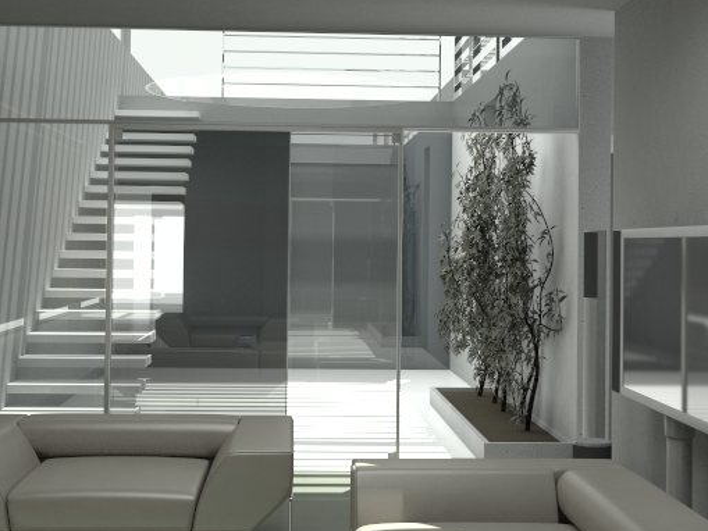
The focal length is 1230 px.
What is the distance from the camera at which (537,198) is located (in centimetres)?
893

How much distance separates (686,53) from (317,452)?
11.1 feet

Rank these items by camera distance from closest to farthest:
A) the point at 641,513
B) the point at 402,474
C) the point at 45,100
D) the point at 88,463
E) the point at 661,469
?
the point at 641,513 → the point at 402,474 → the point at 88,463 → the point at 661,469 → the point at 45,100

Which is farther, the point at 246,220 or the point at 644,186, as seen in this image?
the point at 246,220

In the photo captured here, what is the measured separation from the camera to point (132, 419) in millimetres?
5593

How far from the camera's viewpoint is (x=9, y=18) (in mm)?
7290

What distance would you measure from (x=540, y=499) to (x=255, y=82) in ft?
12.8

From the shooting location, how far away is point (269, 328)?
753 cm

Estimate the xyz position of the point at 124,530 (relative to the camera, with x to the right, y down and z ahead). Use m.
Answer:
(-0.88, 1.02, 4.80)

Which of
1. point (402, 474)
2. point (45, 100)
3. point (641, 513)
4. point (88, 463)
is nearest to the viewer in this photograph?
point (641, 513)

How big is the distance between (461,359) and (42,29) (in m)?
6.65

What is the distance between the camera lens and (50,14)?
7.14 m

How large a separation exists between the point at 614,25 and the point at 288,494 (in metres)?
3.80

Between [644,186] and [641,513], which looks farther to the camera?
[644,186]

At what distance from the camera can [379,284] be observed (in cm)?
756

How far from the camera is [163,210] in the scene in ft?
24.6

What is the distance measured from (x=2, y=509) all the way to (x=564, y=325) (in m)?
4.28

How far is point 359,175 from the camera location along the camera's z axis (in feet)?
24.8

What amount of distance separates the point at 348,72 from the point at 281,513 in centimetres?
276

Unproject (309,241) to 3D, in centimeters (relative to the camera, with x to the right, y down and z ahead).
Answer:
(-27, -15, 754)

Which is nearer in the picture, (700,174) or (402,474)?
(402,474)

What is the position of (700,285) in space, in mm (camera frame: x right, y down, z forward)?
(1314, 76, 4686)

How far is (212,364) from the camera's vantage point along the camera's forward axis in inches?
296
